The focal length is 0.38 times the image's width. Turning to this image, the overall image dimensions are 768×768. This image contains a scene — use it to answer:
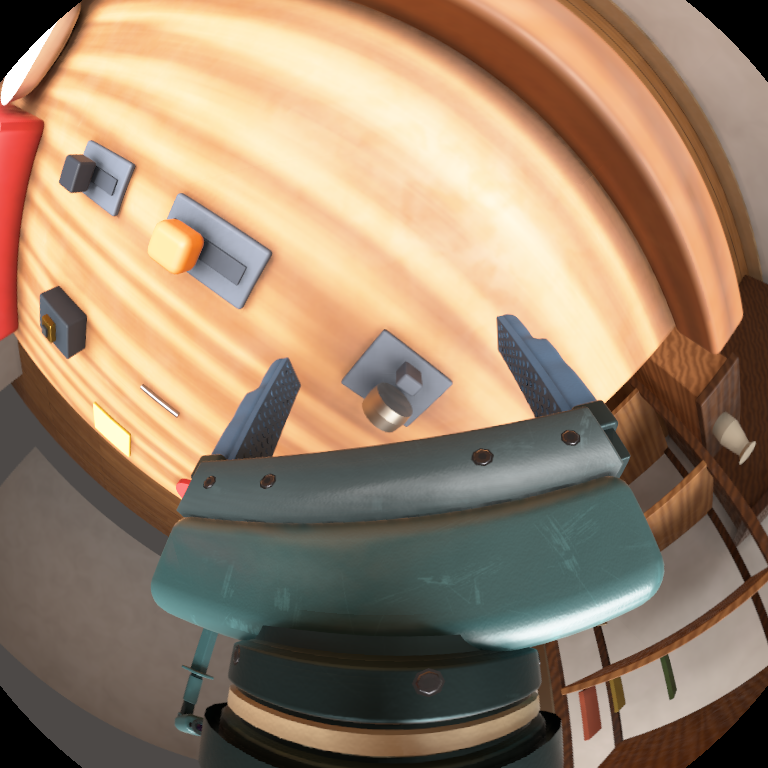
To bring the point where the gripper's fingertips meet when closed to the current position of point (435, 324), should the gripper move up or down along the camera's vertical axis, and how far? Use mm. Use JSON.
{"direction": "up", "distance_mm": 26}

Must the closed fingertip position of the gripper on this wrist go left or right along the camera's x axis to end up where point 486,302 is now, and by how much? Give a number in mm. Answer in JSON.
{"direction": "right", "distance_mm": 68}

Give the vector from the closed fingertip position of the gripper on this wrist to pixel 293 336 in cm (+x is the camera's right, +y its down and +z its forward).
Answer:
(-7.3, -1.9, 6.3)

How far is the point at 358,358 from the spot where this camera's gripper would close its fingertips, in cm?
7.3

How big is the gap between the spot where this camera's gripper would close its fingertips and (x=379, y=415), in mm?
58

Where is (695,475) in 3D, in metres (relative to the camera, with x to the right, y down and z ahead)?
(1.088, 0.320, 0.573)

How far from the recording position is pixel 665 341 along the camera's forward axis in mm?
773

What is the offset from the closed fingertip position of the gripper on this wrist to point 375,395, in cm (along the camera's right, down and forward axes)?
(-1.0, 2.4, 4.6)

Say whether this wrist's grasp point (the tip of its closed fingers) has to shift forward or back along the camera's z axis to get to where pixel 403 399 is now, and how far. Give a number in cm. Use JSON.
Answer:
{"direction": "forward", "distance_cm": 6.3}

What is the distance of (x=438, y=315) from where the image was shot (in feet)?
0.659

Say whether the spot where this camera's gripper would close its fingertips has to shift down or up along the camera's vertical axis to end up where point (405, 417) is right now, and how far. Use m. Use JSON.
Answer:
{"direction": "down", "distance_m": 0.039}

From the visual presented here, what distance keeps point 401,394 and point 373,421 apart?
1.31 inches

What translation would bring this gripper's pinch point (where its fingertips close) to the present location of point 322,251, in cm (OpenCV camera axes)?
(-4.6, -7.3, 3.0)

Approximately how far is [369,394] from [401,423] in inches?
1.18

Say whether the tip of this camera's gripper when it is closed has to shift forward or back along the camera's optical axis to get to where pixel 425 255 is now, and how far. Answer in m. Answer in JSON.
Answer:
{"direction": "forward", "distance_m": 0.029}

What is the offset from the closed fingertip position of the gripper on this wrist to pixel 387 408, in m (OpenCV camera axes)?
(-0.002, 0.033, 0.041)

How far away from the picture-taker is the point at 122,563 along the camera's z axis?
2714mm

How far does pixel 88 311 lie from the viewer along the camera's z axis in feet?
0.671

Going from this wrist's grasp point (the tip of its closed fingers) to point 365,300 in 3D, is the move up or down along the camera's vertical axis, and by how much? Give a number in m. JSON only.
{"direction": "up", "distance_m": 0.041}

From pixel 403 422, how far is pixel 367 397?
30 mm
